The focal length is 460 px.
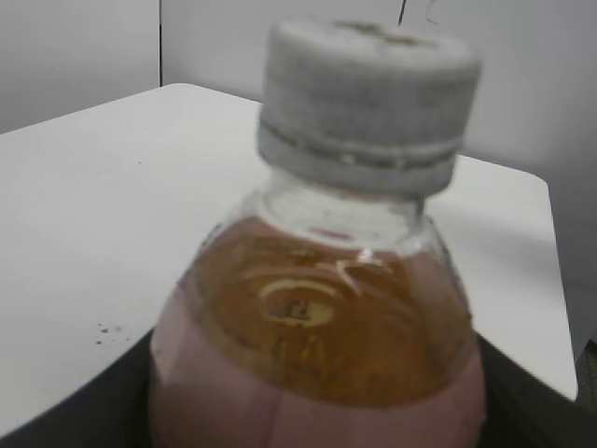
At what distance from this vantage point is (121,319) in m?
0.30

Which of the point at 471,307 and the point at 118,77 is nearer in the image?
the point at 471,307

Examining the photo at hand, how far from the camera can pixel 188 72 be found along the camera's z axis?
30.40 inches

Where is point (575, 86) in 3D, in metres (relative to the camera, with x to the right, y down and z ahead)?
(0.335, -0.148, 0.561)

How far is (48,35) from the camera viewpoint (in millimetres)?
601

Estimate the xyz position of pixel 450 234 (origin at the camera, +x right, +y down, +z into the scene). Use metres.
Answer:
(0.145, 0.025, 0.442)

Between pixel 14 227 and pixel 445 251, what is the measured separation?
0.36m

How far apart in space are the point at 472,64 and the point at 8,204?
21.20 inches

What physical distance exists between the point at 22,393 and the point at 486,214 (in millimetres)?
430

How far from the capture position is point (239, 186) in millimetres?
478

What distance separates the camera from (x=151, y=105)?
65.2cm

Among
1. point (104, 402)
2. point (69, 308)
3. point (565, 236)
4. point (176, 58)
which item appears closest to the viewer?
point (104, 402)

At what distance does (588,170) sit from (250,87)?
0.49 metres

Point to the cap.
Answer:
[368,93]

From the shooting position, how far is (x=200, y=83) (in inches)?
30.37

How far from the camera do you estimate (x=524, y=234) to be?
45.7cm

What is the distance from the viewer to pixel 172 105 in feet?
2.18

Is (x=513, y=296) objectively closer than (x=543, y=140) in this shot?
Yes
